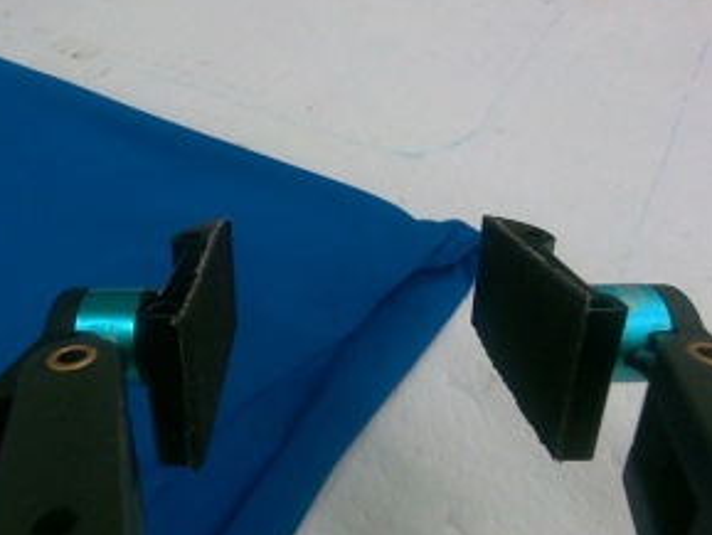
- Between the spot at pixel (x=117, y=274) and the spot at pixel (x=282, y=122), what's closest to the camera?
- The spot at pixel (x=117, y=274)
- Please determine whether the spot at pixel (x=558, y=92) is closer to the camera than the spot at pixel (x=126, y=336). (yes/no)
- No
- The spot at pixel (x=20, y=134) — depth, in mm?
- About 240 mm
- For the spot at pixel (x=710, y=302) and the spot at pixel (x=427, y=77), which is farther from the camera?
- The spot at pixel (x=427, y=77)
